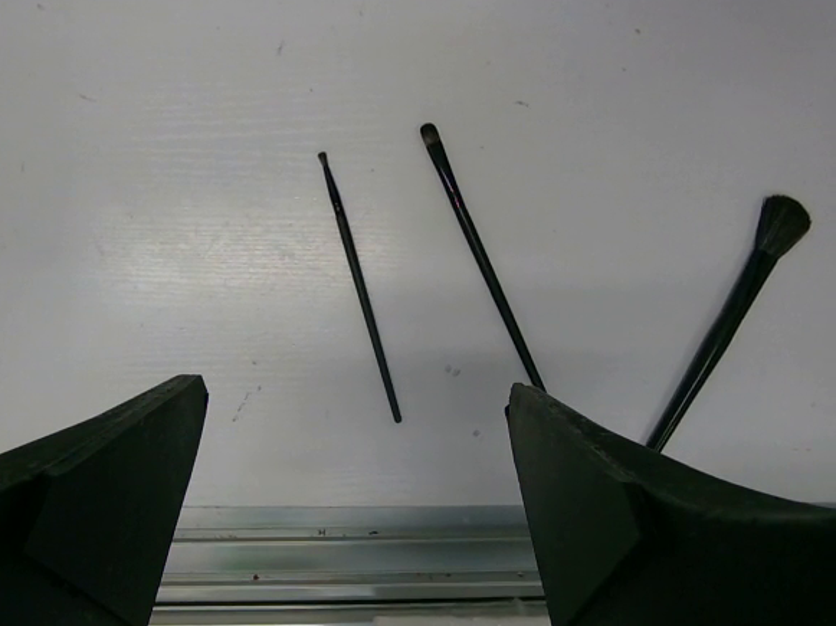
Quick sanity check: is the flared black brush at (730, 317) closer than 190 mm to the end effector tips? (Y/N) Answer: N
